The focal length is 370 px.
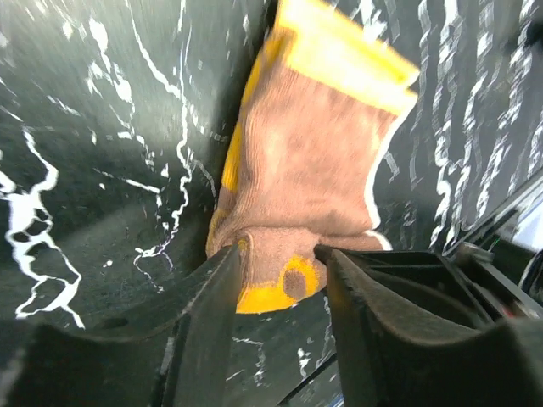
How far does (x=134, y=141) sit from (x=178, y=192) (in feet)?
0.113

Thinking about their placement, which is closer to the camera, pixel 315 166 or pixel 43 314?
pixel 43 314

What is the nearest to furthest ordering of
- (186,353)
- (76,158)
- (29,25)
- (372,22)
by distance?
(186,353)
(29,25)
(76,158)
(372,22)

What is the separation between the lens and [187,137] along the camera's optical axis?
0.183m

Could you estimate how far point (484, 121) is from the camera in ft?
1.279

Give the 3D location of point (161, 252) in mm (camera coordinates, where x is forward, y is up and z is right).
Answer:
(196, -26, -58)

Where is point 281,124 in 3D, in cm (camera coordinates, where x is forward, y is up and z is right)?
(19.6, 4.2, 0.5)

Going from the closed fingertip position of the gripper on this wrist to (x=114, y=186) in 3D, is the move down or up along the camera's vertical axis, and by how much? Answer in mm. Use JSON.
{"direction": "up", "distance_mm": 28}

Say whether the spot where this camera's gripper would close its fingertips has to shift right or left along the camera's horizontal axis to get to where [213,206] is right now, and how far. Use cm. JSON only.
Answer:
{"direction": "left", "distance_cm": 3.6}

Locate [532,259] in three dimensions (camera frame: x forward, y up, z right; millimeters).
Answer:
(467, -75, 346)

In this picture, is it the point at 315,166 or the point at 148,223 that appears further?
the point at 315,166

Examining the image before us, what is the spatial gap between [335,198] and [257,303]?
0.087m

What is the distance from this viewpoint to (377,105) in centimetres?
23.9

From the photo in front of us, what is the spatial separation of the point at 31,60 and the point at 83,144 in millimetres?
35

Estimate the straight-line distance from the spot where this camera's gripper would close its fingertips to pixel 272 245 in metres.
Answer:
0.050

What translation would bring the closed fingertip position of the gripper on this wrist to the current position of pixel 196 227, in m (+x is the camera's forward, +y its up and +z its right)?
(0.055, 0.007, -0.045)

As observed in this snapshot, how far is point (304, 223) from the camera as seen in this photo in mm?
224

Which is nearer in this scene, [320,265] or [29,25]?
[29,25]

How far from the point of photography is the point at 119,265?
184 millimetres

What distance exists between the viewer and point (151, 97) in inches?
6.55

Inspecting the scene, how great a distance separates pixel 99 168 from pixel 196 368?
115 mm

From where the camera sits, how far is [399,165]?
31.2 centimetres

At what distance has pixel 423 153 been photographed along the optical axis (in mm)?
332

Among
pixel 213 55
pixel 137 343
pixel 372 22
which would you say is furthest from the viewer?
pixel 372 22

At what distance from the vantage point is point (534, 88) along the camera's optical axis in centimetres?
45.4

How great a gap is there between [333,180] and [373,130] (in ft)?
0.151

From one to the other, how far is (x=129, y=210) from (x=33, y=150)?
4.7 cm
